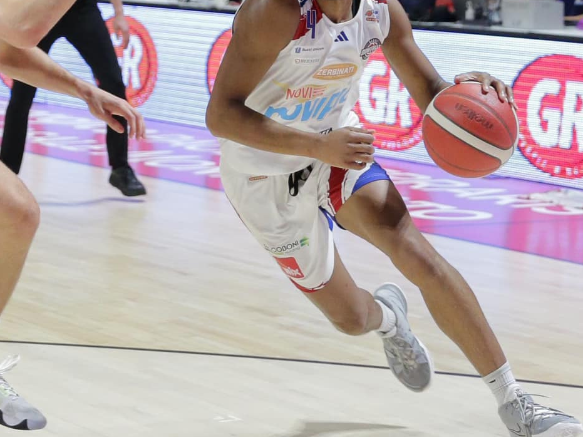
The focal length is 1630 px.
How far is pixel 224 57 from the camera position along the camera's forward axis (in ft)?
14.5

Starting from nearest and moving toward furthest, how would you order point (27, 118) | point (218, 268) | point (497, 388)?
point (497, 388) → point (218, 268) → point (27, 118)

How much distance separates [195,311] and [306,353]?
2.44ft

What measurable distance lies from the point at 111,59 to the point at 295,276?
13.8ft

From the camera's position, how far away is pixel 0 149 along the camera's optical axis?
8.74m

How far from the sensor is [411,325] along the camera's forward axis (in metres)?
6.33

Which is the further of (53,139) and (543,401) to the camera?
(53,139)

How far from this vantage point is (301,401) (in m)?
5.10

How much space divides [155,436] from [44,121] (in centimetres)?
783

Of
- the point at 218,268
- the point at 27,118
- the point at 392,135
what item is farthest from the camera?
the point at 392,135

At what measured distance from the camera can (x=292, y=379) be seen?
17.6 ft

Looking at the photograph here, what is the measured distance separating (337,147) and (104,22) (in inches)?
191

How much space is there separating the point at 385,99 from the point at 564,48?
139cm

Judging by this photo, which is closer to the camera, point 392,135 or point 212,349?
point 212,349

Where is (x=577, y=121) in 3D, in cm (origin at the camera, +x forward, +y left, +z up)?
(933, -163, 55)

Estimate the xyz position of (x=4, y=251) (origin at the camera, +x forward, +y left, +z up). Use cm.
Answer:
(434, 77, -9)

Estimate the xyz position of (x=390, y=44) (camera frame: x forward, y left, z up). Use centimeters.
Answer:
(463, -28, 49)

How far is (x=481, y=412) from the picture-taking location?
5.00 metres

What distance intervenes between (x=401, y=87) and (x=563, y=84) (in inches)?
42.7

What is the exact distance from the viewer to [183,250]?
7.59 meters

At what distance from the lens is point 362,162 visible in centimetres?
404

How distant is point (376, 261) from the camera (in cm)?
747

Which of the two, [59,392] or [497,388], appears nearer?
[497,388]
